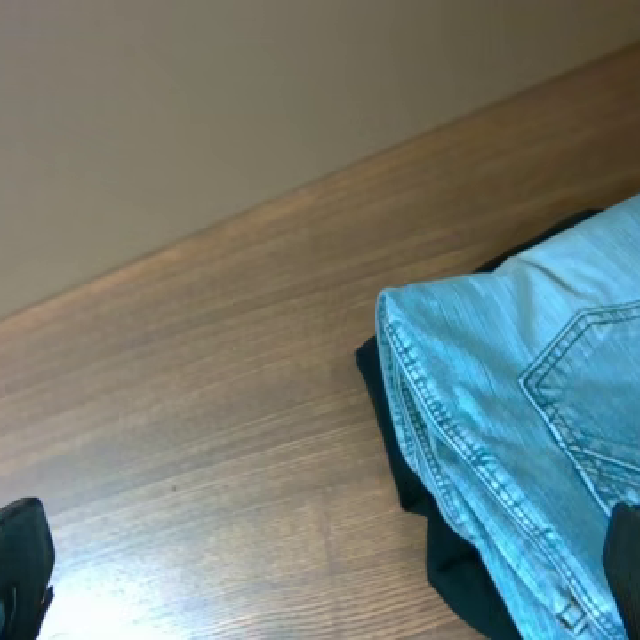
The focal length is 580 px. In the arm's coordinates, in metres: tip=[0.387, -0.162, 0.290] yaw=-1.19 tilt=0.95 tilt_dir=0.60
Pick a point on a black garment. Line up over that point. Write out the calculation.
Black garment: at (463, 552)
Where the gripper would land: (479, 596)
Error right in the image ≈ -0.006 m
Error up in the image ≈ 0.023 m
Image right, in the arm's axes = (cos(yaw), sin(yaw)) = (cos(-1.19), sin(-1.19)) = (0.372, -0.928)
Image up, in the arm's axes = (-sin(yaw), cos(yaw)) = (0.928, 0.372)
Move = error right * image right + error up * image up = -0.006 * (0.372, -0.928) + 0.023 * (0.928, 0.372) = (0.019, 0.014) m
Target = tip + move = (0.387, -0.162) + (0.019, 0.014) = (0.406, -0.148) m
Distance to move = sqrt(0.019^2 + 0.014^2) = 0.024 m
Lined up before moving (within 0.02 m)? 0.024 >= 0.02, so no
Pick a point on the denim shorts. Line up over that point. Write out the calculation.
Denim shorts: at (632, 409)
Where the gripper would land: (479, 596)
Error right in the image ≈ 0.093 m
Error up in the image ≈ 0.092 m
Image right, in the arm's axes = (cos(yaw), sin(yaw)) = (cos(-1.19), sin(-1.19)) = (0.372, -0.928)
Image up, in the arm's axes = (-sin(yaw), cos(yaw)) = (0.928, 0.372)
Move = error right * image right + error up * image up = 0.093 * (0.372, -0.928) + 0.092 * (0.928, 0.372) = (0.120, -0.052) m
Target = tip + move = (0.387, -0.162) + (0.120, -0.052) = (0.507, -0.214) m
Distance to move = sqrt(0.120^2 + (-0.052)^2) = 0.131 m
Lined up before moving (within 0.02 m)? 0.131 >= 0.02, so no
